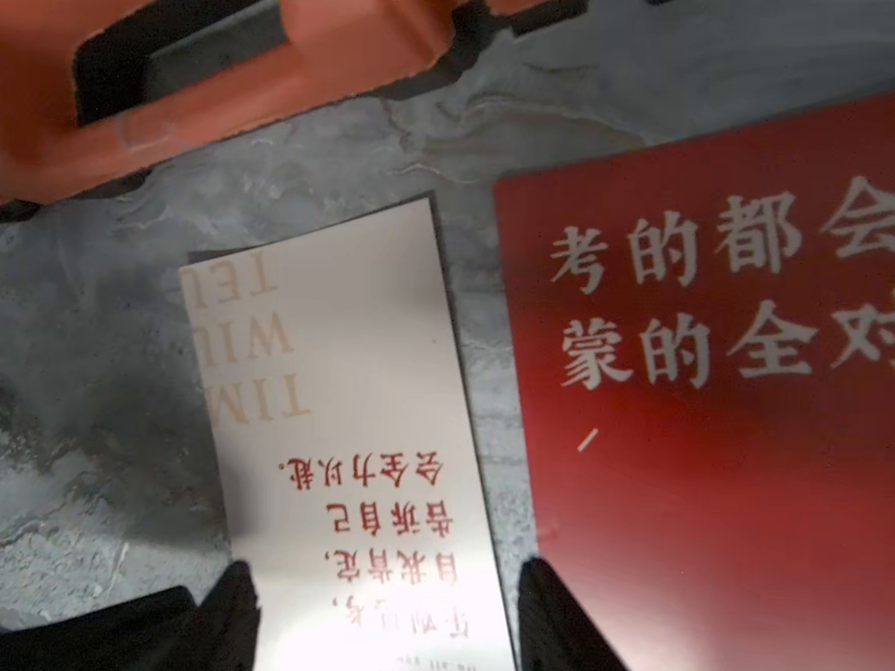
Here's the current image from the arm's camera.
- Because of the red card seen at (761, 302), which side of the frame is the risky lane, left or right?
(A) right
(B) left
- (A)
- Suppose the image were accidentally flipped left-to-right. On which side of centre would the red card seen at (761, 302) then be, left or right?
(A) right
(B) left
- (B)
